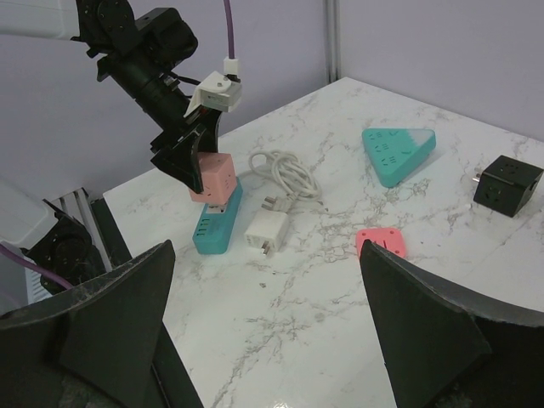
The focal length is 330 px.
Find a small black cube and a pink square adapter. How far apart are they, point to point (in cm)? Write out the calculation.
Small black cube: at (508, 182), depth ≈ 46.0 cm
Pink square adapter: at (219, 182), depth ≈ 49.3 cm
Offset in the image plane ≈ 40.8 cm
Depth offset = 49.3 − 46.0 = 3.3 cm
Distance = √(offset in the image plane² + depth offset²) = √(40.8² + 3.3²) = 40.9 cm
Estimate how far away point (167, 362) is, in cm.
41.2
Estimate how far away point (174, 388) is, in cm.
38.6
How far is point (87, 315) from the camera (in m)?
0.08
